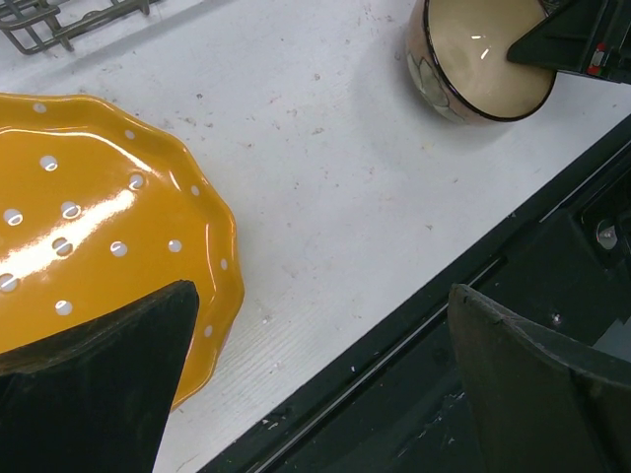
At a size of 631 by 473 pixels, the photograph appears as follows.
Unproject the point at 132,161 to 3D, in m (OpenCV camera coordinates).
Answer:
(-0.107, -0.044, 0.256)

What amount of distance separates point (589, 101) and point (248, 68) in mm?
352

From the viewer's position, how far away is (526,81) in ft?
1.133

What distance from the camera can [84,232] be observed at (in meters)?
0.245

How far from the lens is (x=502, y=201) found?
1.278 feet

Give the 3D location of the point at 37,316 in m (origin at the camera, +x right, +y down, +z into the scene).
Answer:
(-0.149, 0.043, 0.235)

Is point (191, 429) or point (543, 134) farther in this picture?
point (543, 134)

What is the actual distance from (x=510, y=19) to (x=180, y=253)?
331 mm

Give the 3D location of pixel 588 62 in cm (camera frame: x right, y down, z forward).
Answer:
(19.7, -12.6, 29.8)

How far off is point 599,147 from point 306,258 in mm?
341

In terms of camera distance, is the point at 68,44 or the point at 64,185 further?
the point at 68,44

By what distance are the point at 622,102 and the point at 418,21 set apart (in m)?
0.294

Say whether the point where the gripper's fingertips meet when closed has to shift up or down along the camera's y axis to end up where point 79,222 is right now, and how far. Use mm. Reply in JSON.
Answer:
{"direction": "up", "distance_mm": 27}

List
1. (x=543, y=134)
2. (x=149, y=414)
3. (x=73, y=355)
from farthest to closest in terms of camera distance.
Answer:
(x=543, y=134) > (x=149, y=414) > (x=73, y=355)

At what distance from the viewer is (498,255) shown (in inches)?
15.37

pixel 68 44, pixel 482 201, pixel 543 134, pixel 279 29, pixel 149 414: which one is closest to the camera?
pixel 149 414

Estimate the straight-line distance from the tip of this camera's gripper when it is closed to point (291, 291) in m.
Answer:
0.180

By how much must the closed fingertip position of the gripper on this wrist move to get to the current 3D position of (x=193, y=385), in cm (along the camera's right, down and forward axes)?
(-7.2, 6.7, 9.8)

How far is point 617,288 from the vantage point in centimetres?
42.3

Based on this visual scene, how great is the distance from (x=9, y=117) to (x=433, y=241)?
0.304 meters

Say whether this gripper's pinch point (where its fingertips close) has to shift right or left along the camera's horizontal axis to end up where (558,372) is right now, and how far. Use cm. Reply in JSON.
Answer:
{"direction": "right", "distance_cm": 4.1}

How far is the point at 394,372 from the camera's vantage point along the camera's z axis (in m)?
0.348

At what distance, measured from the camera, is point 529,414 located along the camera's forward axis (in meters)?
0.083

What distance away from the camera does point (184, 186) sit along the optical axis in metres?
0.261

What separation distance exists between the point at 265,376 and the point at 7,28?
0.881ft

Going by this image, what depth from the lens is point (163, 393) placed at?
12.3cm

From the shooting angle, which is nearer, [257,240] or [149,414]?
[149,414]
